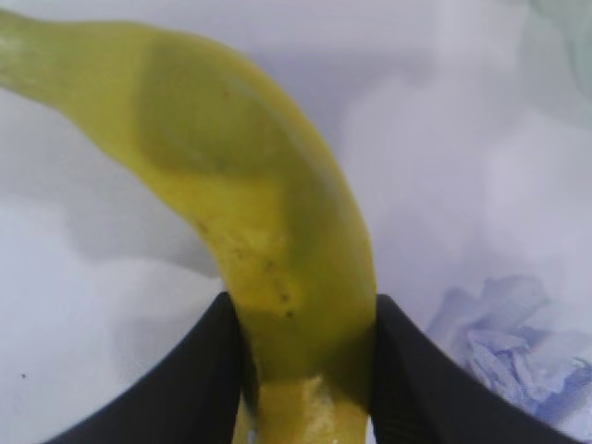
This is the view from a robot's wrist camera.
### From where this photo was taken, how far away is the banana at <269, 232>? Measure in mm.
Around 88 mm

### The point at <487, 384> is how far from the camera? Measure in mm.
Around 167 mm

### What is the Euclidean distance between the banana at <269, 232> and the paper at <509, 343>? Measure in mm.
Around 127 mm

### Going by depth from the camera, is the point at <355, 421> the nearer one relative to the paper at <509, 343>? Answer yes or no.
Yes

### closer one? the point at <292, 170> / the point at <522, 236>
The point at <292, 170>

